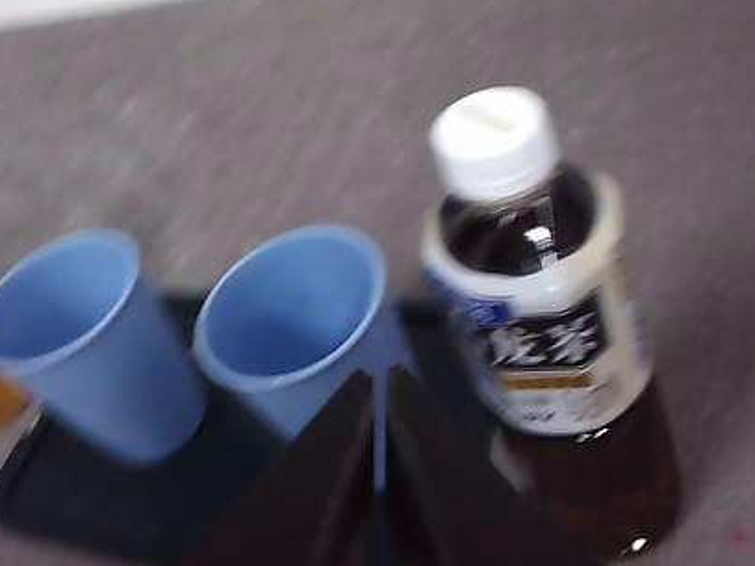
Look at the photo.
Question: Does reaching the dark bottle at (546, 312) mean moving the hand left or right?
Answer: right

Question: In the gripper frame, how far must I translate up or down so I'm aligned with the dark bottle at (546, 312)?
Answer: down 4.1 cm

